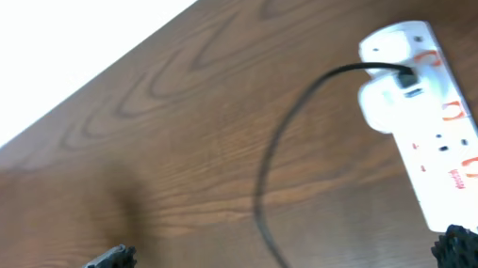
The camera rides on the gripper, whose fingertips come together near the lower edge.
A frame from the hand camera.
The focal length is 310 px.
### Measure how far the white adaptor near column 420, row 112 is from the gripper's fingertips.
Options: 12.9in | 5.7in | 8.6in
8.6in

